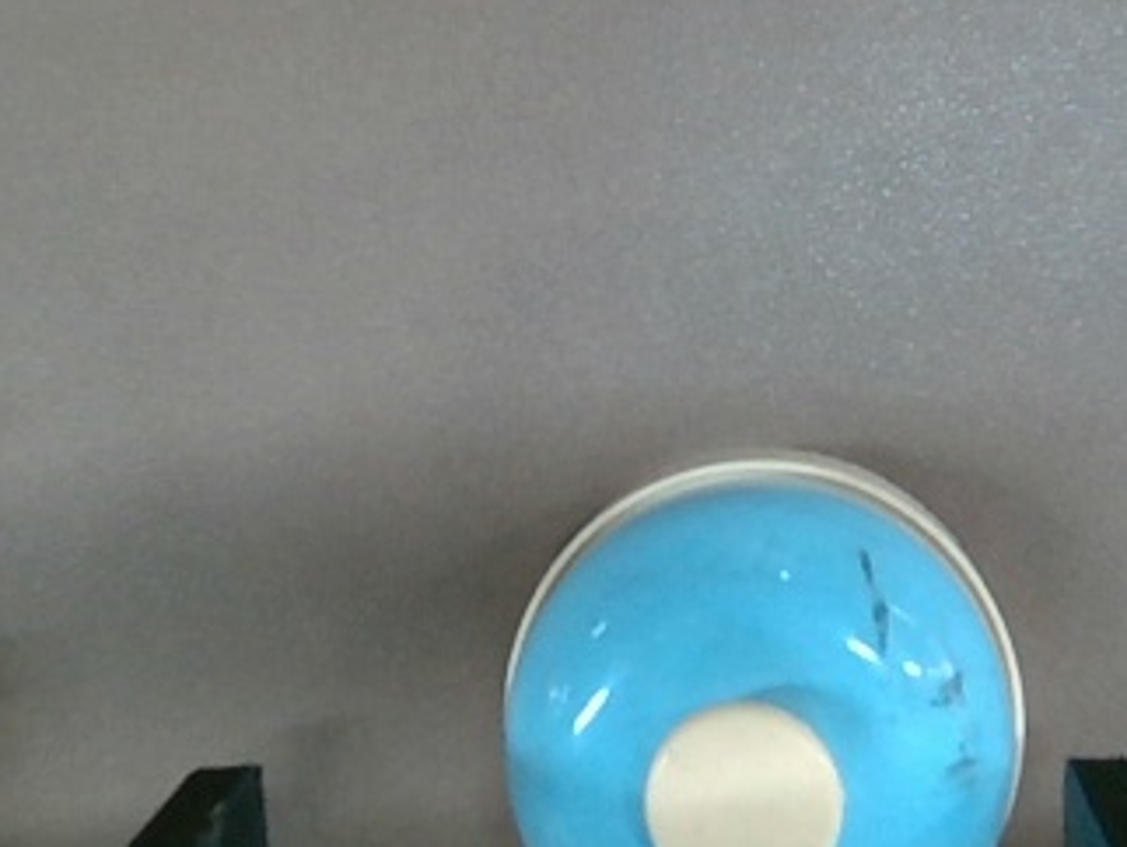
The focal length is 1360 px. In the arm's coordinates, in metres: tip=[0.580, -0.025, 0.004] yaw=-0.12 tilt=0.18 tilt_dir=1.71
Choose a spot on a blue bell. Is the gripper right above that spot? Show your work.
Blue bell: pixel (764, 775)
Spot straight below the gripper: (663, 789)
Gap right in the image: about 0.013 m
Gap up in the image: about 0.008 m
Image right, in the arm's axes = (cos(yaw), sin(yaw)) = (cos(-0.12), sin(-0.12)) = (0.993, -0.120)
Image up, in the arm's axes = (-sin(yaw), cos(yaw)) = (0.120, 0.993)
Move = gap right * image right + gap up * image up = 0.013 * (0.993, -0.120) + 0.008 * (0.120, 0.993) = (0.014, 0.006) m
Goal = tip + move = (0.580, -0.025) + (0.014, 0.006) = (0.594, -0.019) m
Distance to move = sqrt(0.014^2 + 0.006^2) = 0.015 m
Lined up (within 0.02 m)? 0.015 < 0.02, so yes
